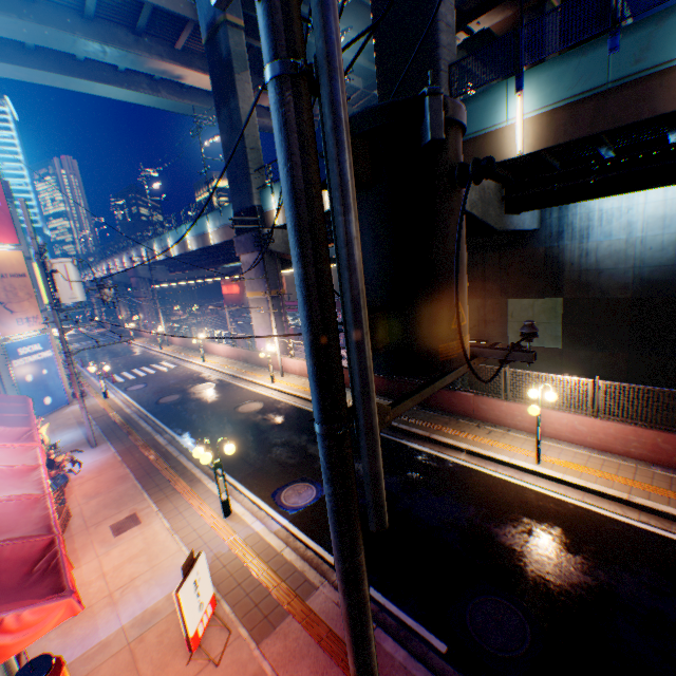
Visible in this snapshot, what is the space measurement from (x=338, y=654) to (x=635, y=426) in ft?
31.4

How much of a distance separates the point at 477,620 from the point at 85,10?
36.9 m

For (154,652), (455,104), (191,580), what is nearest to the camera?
(455,104)

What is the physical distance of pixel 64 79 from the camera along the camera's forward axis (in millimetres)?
26734

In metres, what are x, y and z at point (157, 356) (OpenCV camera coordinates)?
(-17.32, 1.78, 32.50)

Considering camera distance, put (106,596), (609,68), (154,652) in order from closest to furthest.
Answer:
(154,652) → (106,596) → (609,68)

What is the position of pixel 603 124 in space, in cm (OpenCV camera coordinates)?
(799, -643, 1016)

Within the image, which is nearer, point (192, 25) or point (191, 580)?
point (191, 580)

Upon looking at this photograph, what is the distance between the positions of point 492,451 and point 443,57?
14137 millimetres

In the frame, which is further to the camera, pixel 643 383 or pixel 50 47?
pixel 50 47

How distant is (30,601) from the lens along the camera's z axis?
3.32 meters

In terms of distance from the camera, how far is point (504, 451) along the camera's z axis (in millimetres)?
10711

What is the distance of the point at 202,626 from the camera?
226 inches

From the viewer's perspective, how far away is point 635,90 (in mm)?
9539

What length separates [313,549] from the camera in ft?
26.6

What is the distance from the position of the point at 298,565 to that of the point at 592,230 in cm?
2068

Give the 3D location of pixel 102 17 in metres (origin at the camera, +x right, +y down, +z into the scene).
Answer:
(-16.05, -21.89, 23.08)

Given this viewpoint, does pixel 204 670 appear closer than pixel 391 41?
Yes

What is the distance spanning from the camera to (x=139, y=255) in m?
45.3

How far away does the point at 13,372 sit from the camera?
1723cm

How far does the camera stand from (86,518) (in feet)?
32.5

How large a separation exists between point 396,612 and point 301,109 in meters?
8.07

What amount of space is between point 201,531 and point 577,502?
9.70 m
